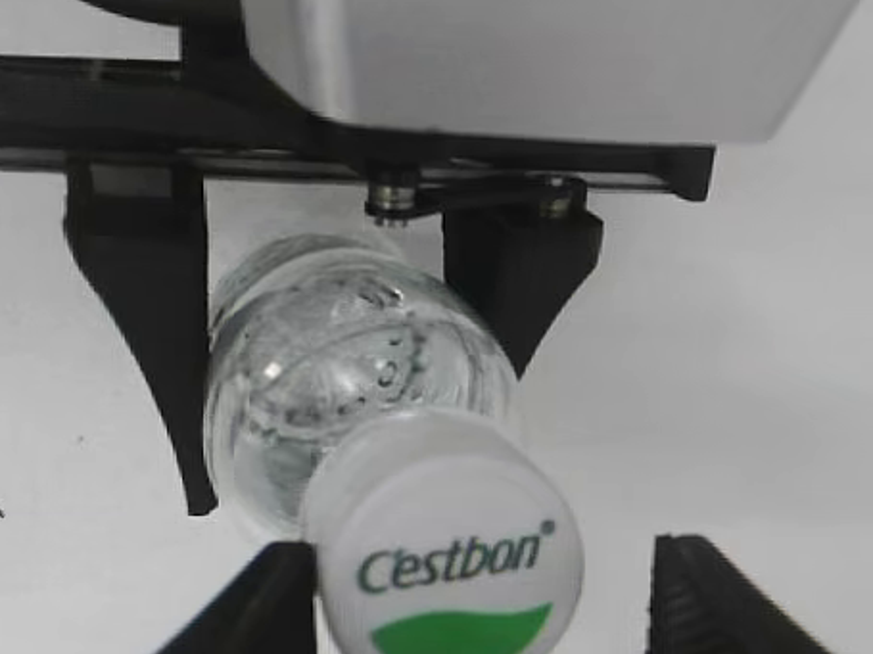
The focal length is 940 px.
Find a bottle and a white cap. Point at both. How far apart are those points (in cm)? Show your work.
Bottle: pixel (344, 397), depth ≈ 15.0 cm
White cap: pixel (449, 557), depth ≈ 10.2 cm
Gap in the image plane ≈ 2.6 cm
Depth gap = 15.0 − 10.2 = 4.8 cm
Total distance = √(gap in the image plane² + depth gap²) = √(2.6² + 4.8²) = 5.5 cm
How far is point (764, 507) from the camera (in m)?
0.32
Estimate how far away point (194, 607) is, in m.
0.28
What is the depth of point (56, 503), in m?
0.27
